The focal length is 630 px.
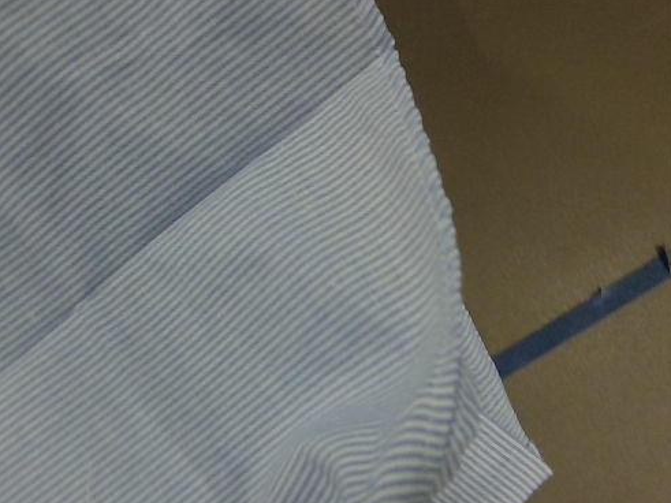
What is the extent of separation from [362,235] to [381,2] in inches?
3.14

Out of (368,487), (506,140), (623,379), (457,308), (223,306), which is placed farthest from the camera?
(623,379)

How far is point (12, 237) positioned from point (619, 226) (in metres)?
0.207

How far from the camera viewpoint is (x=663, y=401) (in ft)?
0.816

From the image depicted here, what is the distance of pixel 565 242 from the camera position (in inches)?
9.10

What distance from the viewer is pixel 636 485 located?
0.840 feet

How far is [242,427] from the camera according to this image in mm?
193

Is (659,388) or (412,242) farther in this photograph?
(659,388)

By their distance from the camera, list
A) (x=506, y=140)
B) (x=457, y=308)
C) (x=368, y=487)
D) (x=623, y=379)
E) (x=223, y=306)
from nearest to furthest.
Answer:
(x=368, y=487) → (x=457, y=308) → (x=223, y=306) → (x=506, y=140) → (x=623, y=379)

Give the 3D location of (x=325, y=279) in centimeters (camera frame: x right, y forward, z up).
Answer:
(-0.3, 19.2, -0.8)

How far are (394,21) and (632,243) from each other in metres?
0.117

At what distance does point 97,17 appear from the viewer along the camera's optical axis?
0.182m

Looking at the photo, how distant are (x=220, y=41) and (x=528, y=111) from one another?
0.107 metres

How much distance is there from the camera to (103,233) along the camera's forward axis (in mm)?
199

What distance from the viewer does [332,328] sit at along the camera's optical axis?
192 millimetres

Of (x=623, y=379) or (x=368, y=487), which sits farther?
(x=623, y=379)

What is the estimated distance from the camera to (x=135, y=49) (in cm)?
18.6

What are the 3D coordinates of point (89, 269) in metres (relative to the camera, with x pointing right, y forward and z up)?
(-0.080, 0.202, -0.006)

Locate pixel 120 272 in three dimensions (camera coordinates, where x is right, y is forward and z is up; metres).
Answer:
(-0.070, 0.203, -0.007)

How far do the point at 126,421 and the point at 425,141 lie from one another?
12.8 cm

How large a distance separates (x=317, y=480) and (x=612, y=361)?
0.455 feet

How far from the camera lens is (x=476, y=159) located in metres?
0.222

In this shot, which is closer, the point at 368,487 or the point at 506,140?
the point at 368,487
